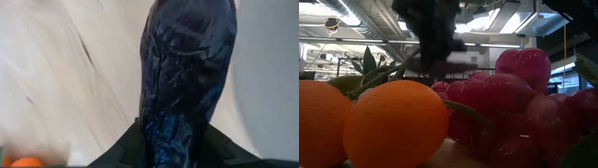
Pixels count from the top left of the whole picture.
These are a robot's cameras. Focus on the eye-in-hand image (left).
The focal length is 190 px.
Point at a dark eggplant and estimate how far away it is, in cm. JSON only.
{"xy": [184, 77], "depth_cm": 7.3}
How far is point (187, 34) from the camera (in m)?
0.068
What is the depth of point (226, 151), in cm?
6.4
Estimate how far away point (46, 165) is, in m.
0.227
